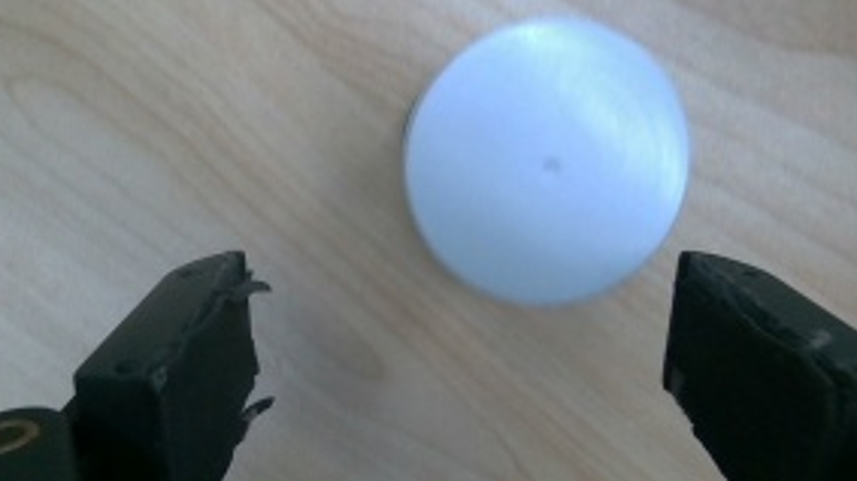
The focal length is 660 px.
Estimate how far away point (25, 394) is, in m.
0.152
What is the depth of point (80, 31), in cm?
13.5
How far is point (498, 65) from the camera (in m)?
0.088
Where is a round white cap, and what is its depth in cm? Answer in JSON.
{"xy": [549, 140], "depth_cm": 9.0}
